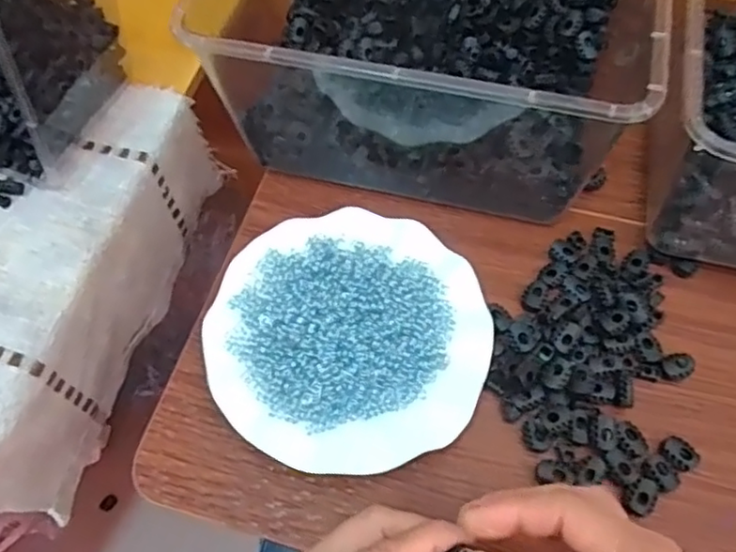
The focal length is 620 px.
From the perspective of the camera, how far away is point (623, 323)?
1.359 feet

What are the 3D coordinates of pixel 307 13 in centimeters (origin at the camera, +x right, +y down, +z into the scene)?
(-5.0, -21.5, 50.6)

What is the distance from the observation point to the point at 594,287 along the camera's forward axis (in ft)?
1.433

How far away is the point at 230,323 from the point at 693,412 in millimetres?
308

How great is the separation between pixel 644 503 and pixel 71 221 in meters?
0.471

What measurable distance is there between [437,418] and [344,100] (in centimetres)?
25.5

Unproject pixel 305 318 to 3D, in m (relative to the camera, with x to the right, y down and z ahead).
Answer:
(-0.041, 0.028, 0.411)

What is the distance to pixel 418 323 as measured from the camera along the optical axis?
41.3cm

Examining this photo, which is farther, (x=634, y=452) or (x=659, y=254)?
(x=659, y=254)

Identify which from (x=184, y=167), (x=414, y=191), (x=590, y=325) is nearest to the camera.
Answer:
(x=590, y=325)

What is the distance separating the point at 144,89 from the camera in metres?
0.585

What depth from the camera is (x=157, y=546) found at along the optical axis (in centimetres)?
75.9

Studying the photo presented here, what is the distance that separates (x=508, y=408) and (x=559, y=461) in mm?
44

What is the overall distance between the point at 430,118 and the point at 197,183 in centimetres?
27.5

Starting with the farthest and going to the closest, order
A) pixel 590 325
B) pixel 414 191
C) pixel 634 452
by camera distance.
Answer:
pixel 414 191, pixel 590 325, pixel 634 452

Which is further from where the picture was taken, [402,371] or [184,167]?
[184,167]

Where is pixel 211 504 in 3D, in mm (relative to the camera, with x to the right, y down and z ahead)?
(-99, 144, 390)

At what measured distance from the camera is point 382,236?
1.466 feet

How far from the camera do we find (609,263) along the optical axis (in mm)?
448

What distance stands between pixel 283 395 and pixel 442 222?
18.3 centimetres

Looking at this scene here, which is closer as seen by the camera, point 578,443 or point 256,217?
point 578,443

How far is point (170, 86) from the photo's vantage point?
589mm

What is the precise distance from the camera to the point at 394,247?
44.5 cm
